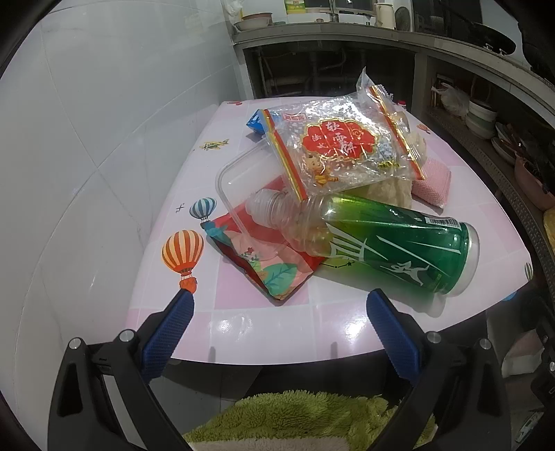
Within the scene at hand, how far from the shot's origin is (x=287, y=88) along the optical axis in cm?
138.0

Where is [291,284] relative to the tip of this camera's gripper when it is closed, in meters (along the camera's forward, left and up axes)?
(0.076, -0.014, -0.016)

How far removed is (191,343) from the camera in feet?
0.601

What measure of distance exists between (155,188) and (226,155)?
15.6 cm

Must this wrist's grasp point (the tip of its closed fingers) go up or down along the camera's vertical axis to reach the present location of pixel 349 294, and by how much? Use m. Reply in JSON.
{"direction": "down", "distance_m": 0.025}

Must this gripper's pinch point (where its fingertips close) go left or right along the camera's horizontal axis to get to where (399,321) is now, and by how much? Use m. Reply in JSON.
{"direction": "right", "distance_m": 0.050}

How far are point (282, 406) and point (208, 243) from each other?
205 millimetres

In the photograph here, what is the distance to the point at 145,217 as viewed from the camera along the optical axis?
333 mm

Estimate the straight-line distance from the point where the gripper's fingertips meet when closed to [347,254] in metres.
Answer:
0.082

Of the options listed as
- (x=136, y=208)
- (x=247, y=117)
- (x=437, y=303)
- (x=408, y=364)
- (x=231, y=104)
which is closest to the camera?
(x=408, y=364)

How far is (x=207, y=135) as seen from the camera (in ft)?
1.566

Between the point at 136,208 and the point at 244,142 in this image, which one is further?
the point at 244,142

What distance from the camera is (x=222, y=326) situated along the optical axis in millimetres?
192

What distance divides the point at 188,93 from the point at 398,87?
4.433 feet

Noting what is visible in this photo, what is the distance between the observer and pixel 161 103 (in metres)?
0.352

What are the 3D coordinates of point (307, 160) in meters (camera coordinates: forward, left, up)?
(0.191, -0.027, 0.067)

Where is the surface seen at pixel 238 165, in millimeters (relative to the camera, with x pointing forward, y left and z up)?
(229, 45, 76)

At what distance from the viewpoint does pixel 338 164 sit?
0.188 meters

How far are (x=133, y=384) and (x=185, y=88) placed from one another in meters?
0.630

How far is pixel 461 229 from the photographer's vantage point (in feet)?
0.449

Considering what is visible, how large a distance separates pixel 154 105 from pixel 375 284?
1.617 feet

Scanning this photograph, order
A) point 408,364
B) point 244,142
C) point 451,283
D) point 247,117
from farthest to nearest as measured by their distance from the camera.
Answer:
point 247,117, point 244,142, point 451,283, point 408,364

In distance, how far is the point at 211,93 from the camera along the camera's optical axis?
613 millimetres

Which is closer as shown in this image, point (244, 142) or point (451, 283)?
point (451, 283)

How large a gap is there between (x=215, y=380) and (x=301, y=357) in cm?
69.3

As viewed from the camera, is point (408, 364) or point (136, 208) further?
point (136, 208)

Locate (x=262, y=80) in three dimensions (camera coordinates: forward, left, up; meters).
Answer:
(1.319, 0.121, 1.155)
